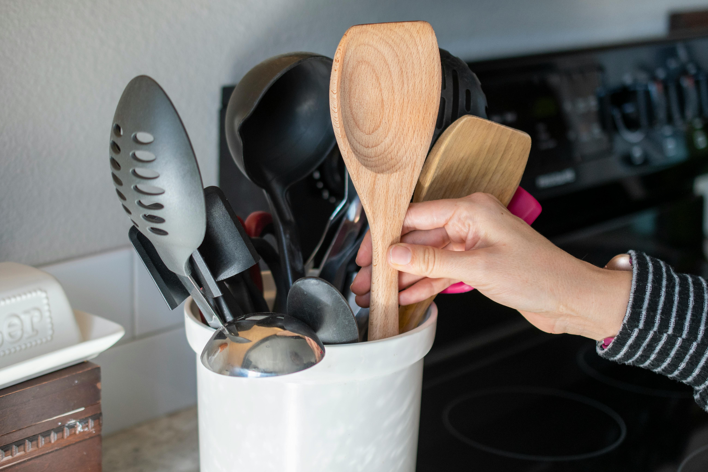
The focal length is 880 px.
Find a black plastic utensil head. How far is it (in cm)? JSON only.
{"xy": [157, 172], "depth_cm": 47.8}
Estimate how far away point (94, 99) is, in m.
0.662
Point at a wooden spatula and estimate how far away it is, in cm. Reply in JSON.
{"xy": [386, 134], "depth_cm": 55.0}
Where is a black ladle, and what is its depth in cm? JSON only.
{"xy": [281, 135], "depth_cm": 62.0}
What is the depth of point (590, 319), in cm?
61.1
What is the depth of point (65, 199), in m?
0.665
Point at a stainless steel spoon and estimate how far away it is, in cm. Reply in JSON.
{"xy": [263, 347], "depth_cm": 48.3}
